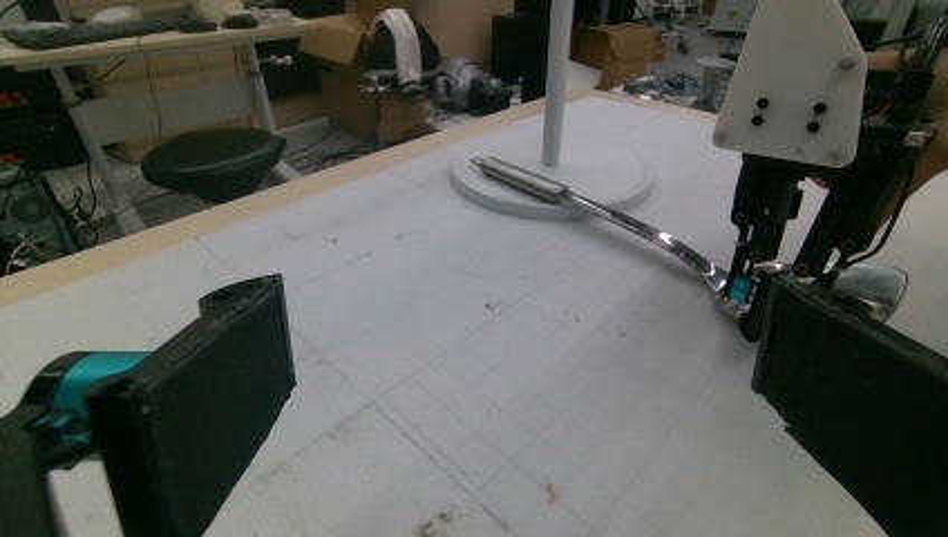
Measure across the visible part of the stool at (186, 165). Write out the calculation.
Physical size ≈ 28.7 cm
Edge pixels: (141, 165), (271, 165)
Apparent size = 271 − 141 = 130 px
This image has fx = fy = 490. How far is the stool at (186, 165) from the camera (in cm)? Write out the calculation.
Depth = focal length × physical size / apparent size = 490 × 28.7 / 130 = 108.2 cm
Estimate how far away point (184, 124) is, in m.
1.796
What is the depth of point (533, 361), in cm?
29.2
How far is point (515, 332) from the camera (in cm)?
31.4
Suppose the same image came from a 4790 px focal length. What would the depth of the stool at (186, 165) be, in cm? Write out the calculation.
Depth = focal length × physical size / apparent size = 4790 × 28.7 / 130 = 1057.5 cm
